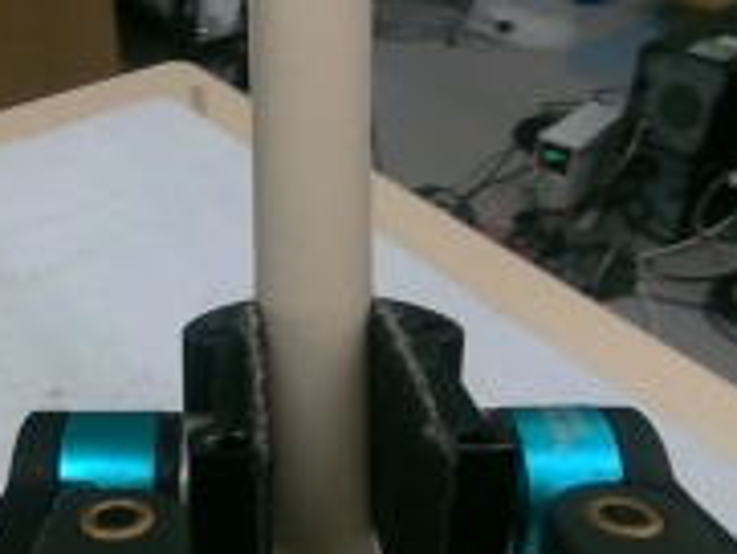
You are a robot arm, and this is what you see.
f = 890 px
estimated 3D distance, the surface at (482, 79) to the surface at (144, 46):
0.91 meters
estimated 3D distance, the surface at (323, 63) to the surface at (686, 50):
1.68 meters
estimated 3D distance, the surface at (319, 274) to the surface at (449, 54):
2.54 meters
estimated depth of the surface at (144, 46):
2.41 meters
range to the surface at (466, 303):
0.55 meters
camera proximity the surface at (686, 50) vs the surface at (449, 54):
The surface at (686, 50)
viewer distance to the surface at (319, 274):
0.10 meters
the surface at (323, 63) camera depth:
0.10 meters
